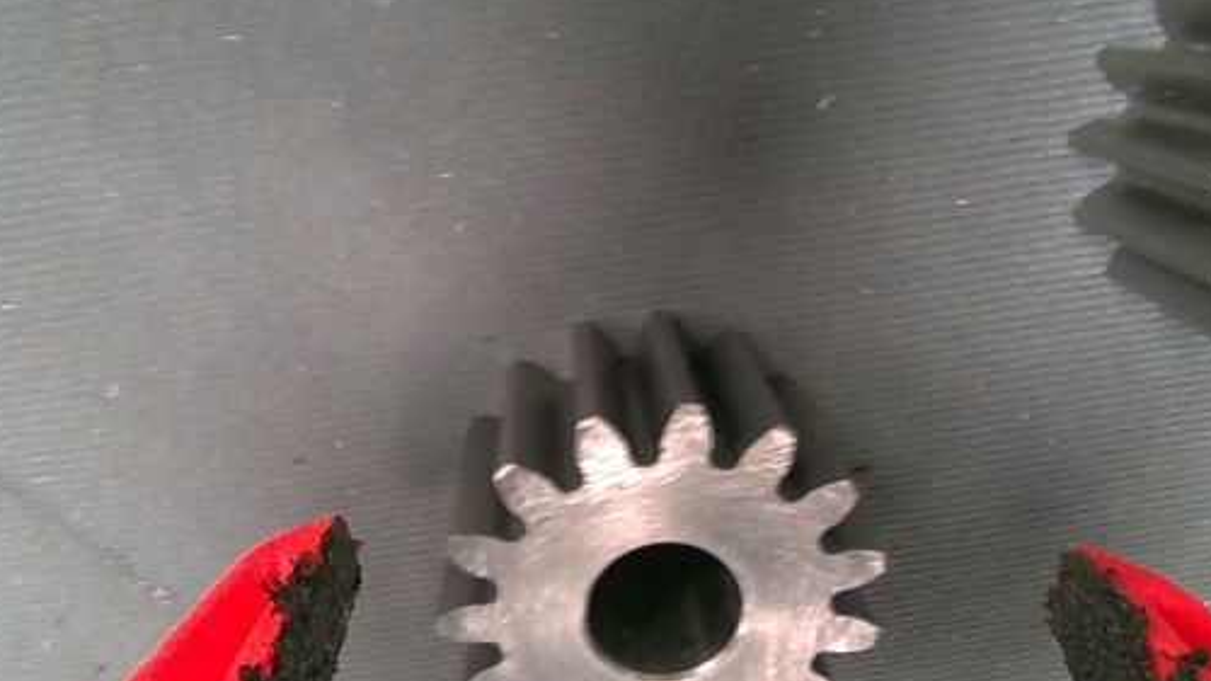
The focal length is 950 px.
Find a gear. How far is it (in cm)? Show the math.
Pixel: (659, 611)
Edges: (500, 498), (875, 636)
Apparent size = √((875 − 500)² + (636 − 498)²) = 400 px
Real size ≈ 3.8 cm
Distance from the camera = focal length × real size / apparent size = 950 × 3.8 / 400 = 9.0 cm
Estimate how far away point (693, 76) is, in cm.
9.5
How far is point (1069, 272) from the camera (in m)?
0.105
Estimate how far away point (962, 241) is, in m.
0.103
